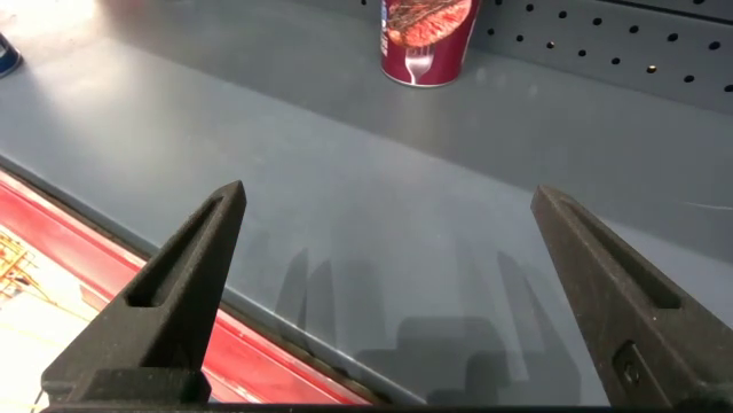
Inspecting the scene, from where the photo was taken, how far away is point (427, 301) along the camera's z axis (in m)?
0.188

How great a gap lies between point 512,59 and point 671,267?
8.50 inches

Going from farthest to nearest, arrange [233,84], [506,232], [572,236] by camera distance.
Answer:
[233,84]
[506,232]
[572,236]

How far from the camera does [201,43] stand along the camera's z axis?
333 millimetres

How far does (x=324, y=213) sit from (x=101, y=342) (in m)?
0.154

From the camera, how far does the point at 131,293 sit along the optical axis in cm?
7.8

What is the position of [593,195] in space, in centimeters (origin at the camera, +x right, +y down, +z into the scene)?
(14.4, -0.6, 23.4)

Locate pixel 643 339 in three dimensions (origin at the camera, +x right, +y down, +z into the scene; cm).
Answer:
(5.5, 2.6, 7.3)

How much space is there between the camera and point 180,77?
295 mm

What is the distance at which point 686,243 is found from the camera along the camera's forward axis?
0.211 meters

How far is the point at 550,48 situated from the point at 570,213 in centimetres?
27.4

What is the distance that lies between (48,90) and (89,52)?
53 millimetres

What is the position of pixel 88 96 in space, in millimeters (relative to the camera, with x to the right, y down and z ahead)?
(-208, -82, 283)

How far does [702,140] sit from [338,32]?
304mm

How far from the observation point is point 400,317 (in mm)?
181

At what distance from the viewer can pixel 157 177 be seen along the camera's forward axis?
0.752 ft

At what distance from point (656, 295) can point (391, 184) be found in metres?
0.167

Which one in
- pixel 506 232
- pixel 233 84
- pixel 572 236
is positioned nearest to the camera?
pixel 572 236

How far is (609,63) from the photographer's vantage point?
0.998ft

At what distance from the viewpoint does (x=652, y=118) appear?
0.284 meters

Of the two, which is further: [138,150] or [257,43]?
[257,43]

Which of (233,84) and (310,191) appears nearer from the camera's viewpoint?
(310,191)
